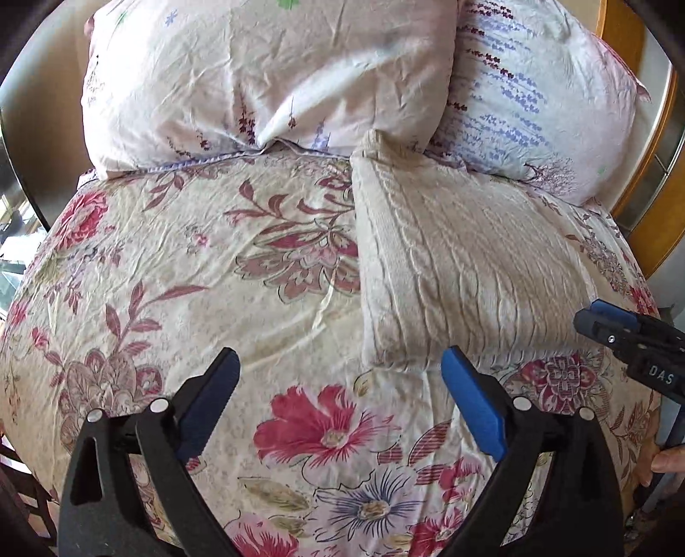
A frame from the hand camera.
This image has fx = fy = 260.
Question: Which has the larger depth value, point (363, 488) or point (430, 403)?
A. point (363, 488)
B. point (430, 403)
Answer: B.

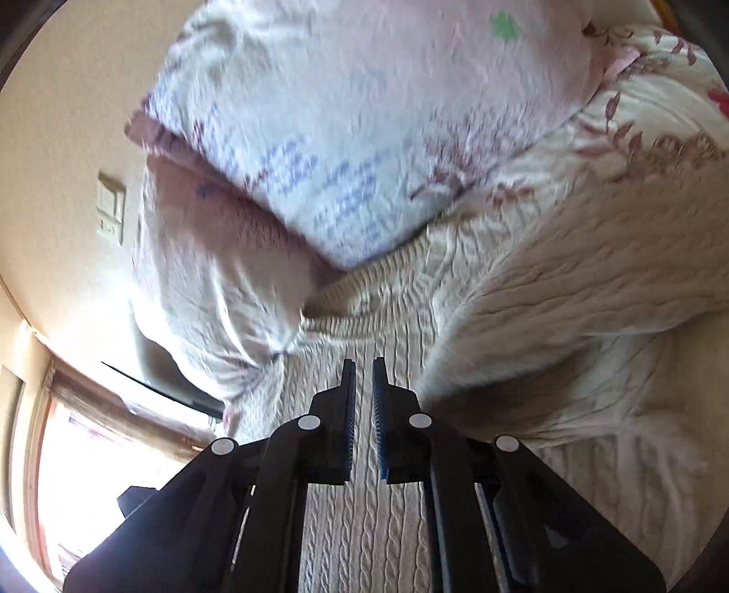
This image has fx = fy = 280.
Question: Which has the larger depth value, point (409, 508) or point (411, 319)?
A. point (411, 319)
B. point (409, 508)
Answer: A.

